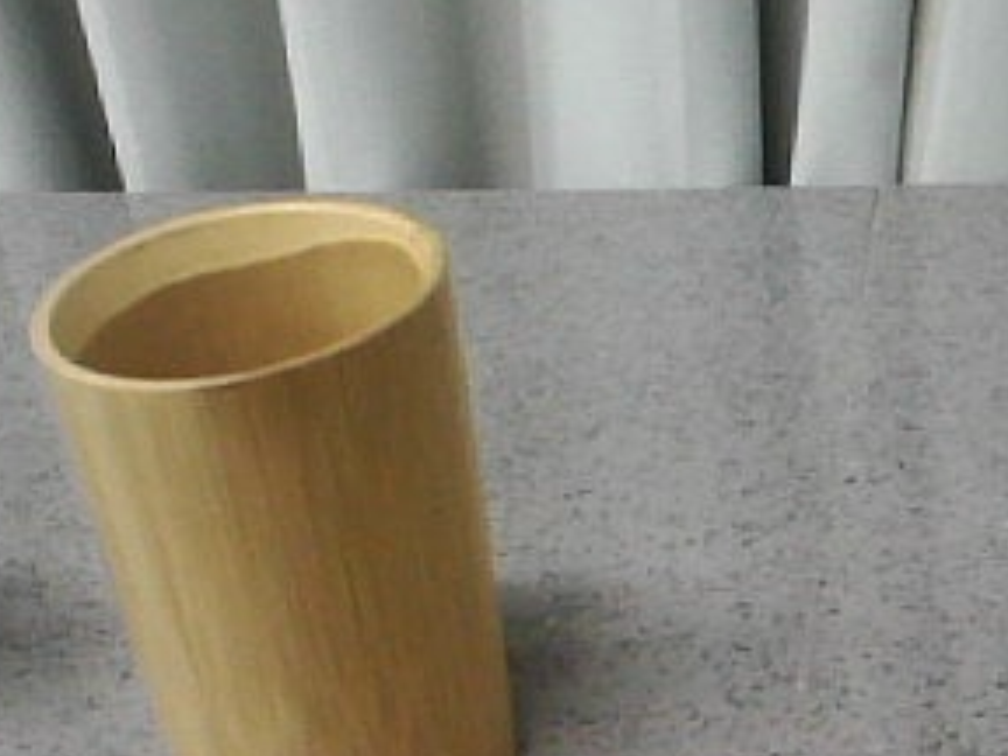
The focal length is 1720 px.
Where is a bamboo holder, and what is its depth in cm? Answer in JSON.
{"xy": [302, 435], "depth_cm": 31.5}
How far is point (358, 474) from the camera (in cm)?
32.5
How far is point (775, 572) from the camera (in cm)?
46.6
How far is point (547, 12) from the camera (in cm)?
66.8
